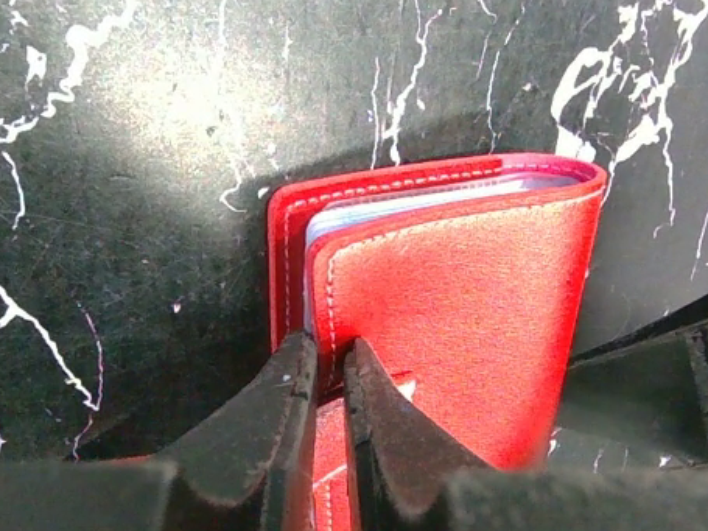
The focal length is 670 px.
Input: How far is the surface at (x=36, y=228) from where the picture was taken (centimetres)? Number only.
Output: 11.5
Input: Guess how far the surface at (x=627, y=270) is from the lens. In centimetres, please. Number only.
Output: 23.2
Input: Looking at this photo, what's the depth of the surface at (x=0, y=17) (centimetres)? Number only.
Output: 9.8
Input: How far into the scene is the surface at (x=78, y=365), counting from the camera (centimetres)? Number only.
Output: 13.1
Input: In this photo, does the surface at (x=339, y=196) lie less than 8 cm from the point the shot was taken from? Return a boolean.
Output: false
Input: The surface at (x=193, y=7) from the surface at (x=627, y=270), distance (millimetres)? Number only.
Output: 175
